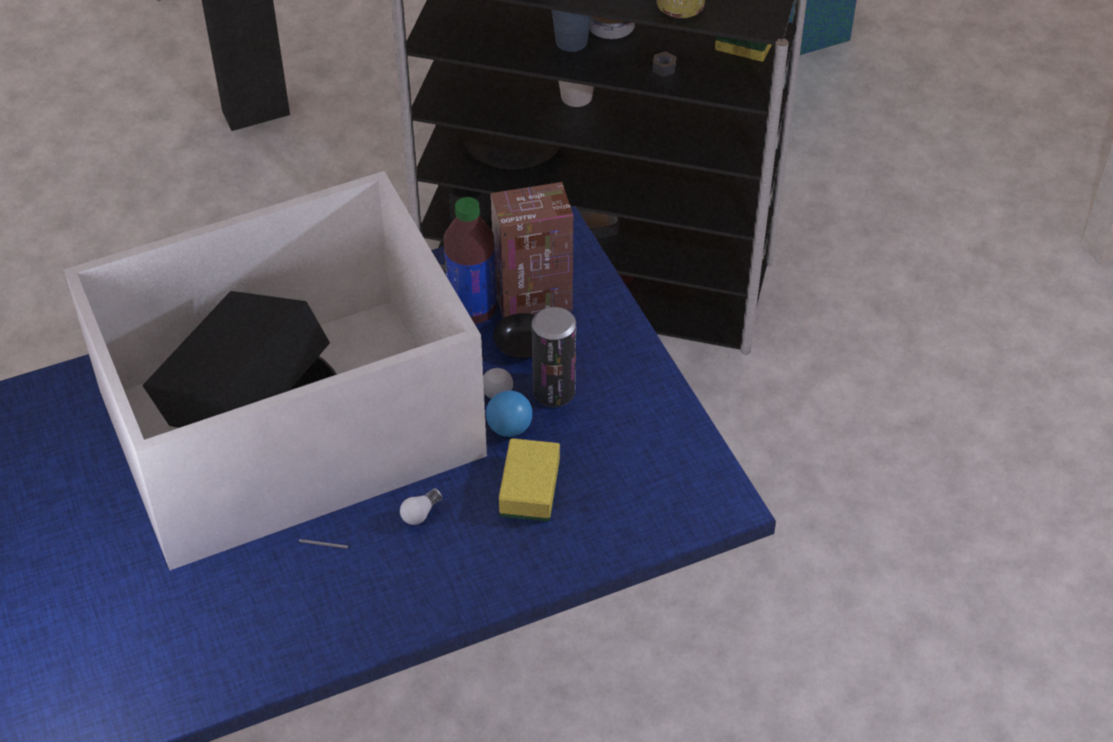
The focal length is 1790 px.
Judging from the image, how far is the box at (236, 358) from the ball at (509, 414)? Answer in a sentence. I'd say 0.33 m.
Compute the depth of the ball at (509, 414) in camera coordinates. Tell me briefly. About 2.16 m.
Which of the surface at (302, 513) and the surface at (803, 494) is at the front, depth-wise? Tell me briefly. The surface at (302, 513).
Based on this photo, what's the distance between the surface at (803, 494) and the can at (554, 356)? Tell me briefly. ~1.24 m
From this vantage point, how far off is the can at (554, 356)? Tell me briefly. Depth: 2.16 m.
In terms of depth, which comes first from the camera: the surface at (503, 174) or the box at (236, 358)? Answer in a sentence. The box at (236, 358) is nearer.
camera distance: the surface at (151, 236) less than the surface at (143, 565)? Answer yes or no. No.
How far back from the lens is the surface at (473, 288)? Tell me briefly. Looks like 2.28 m.
